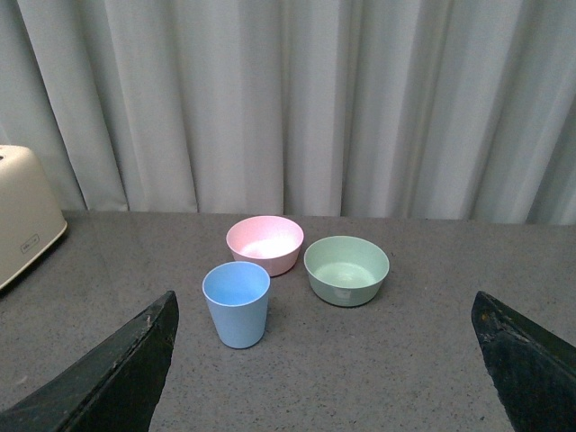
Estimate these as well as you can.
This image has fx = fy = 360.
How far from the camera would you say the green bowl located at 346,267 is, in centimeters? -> roughly 55.2 cm
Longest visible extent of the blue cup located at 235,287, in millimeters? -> roughly 102 mm
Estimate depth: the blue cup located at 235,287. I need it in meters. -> roughly 0.451 m
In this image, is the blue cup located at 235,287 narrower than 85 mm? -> yes
